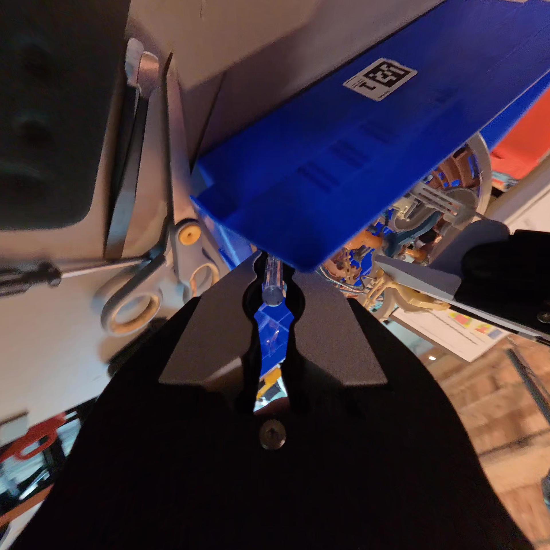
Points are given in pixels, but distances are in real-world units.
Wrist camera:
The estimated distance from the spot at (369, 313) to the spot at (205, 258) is 15.7 centimetres.
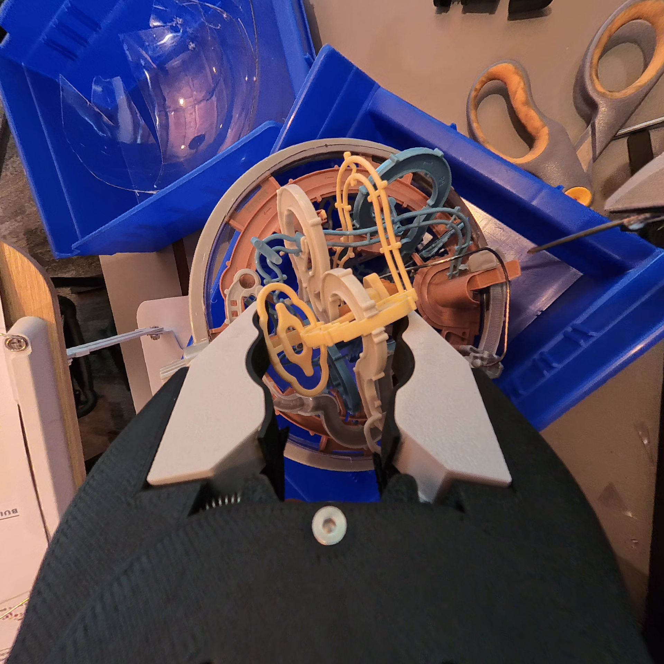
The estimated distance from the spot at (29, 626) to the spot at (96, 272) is 216.2 centimetres.
